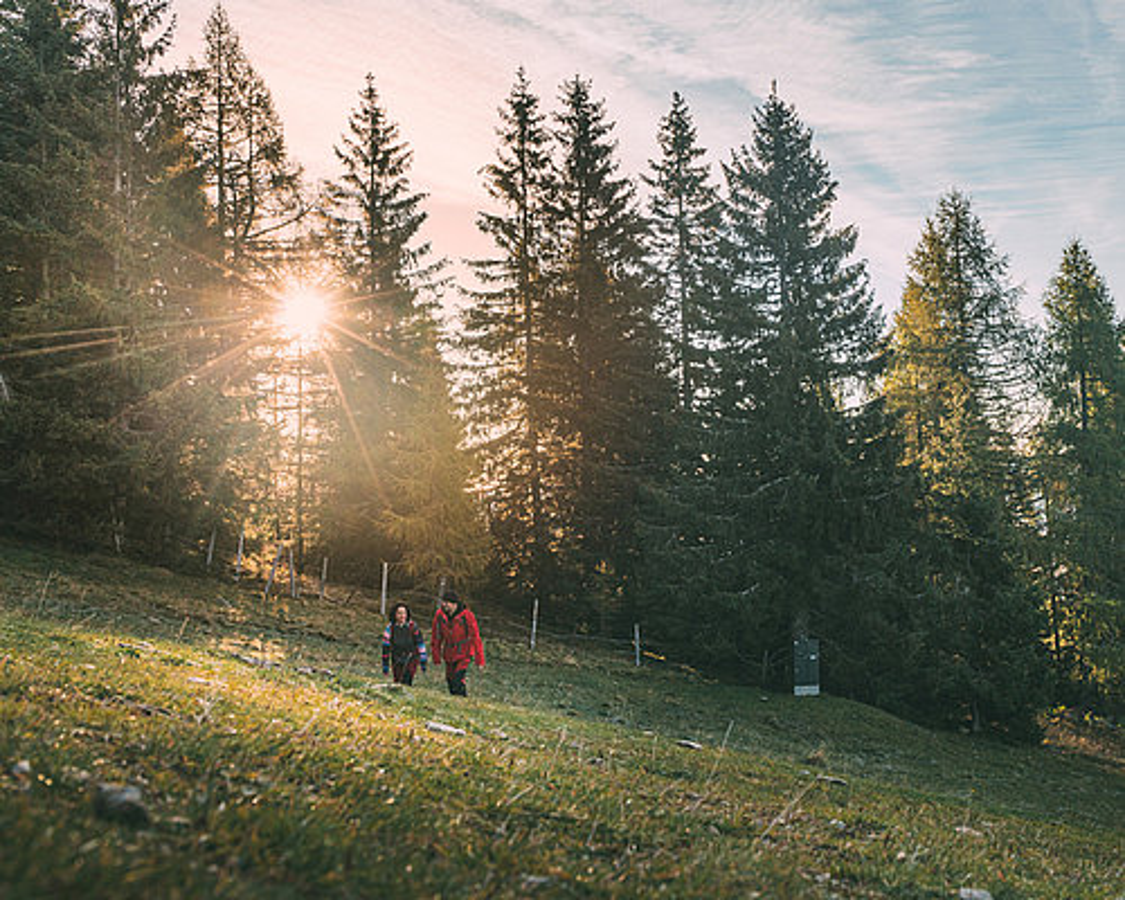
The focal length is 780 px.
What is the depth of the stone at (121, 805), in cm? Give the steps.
Edge pixels: (93, 805), (146, 805)
Physical size ≈ 21.0 cm
Apparent size = 146 - 93 = 53 px
Depth = focal length · physical size / apparent size = 780 · 21.0 / 53 = 309.1 cm
